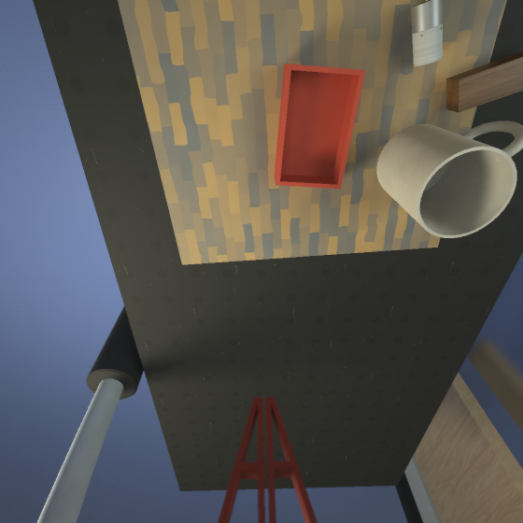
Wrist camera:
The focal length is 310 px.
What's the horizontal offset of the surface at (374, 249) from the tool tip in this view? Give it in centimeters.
right: 16.6 centimeters
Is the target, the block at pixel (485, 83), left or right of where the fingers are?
right
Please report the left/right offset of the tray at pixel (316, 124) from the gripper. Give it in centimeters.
right: 6.6 centimeters
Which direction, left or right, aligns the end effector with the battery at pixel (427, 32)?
right
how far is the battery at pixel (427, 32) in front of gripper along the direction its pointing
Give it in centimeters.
29.2 centimeters
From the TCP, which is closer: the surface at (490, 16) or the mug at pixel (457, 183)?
the mug at pixel (457, 183)
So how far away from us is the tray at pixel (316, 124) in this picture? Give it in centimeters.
35.4 centimeters
